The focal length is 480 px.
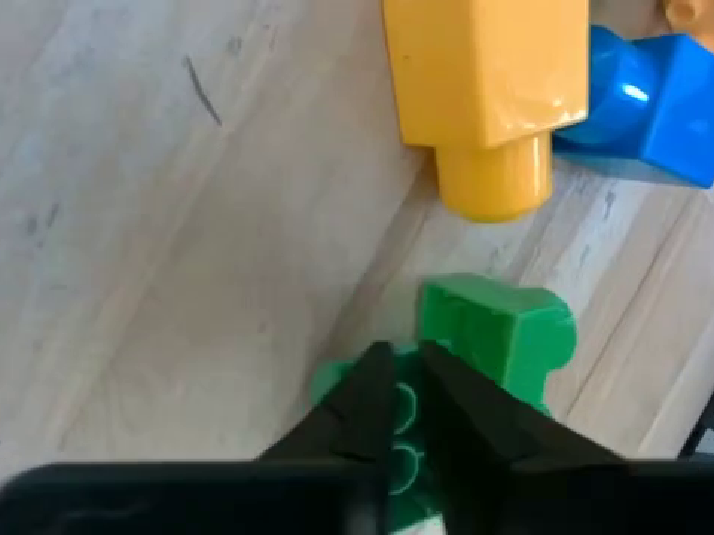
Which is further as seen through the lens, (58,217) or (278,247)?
(278,247)

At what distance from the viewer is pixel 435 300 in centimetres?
13.0

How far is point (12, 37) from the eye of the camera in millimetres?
80

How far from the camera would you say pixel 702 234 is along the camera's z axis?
7.98 inches

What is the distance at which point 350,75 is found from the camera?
111mm

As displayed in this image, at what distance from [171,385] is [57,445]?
2.5 centimetres

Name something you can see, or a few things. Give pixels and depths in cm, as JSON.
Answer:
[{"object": "green block", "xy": [493, 336], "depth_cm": 11.5}]

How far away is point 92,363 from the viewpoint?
99 millimetres

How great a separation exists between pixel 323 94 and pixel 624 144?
77 mm

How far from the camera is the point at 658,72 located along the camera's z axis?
0.386ft

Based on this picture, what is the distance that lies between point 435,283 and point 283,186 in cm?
5.0

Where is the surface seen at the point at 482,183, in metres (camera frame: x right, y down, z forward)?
(0.027, -0.018, 0.105)

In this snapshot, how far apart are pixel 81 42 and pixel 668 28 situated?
168 millimetres

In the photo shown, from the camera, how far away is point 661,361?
0.214 m

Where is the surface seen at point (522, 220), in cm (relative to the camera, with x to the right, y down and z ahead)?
(5.1, -1.4, 14.9)

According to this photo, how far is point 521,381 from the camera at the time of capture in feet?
0.382

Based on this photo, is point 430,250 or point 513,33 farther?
point 430,250

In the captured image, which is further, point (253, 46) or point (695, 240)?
point (695, 240)
